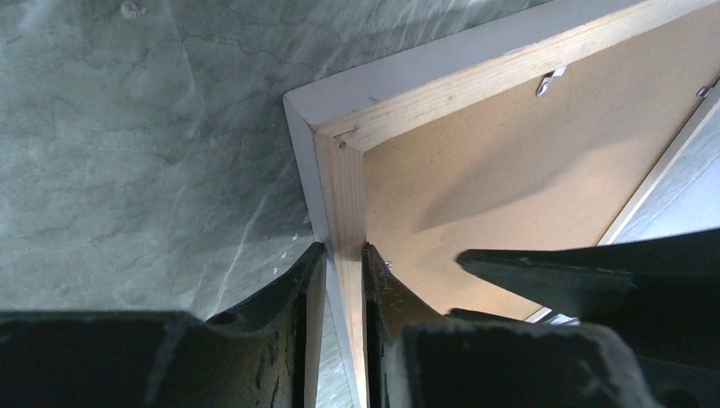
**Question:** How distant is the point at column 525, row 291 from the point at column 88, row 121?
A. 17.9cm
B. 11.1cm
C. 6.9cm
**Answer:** A

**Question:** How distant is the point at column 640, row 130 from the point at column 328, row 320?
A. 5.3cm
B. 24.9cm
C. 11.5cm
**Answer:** B

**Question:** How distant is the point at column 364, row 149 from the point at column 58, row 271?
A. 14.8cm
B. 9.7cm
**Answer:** B

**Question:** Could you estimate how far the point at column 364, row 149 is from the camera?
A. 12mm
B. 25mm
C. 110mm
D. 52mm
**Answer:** C

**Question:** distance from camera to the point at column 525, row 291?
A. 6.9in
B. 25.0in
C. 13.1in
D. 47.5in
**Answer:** A

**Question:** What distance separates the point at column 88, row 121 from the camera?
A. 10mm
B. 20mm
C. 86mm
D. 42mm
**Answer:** C

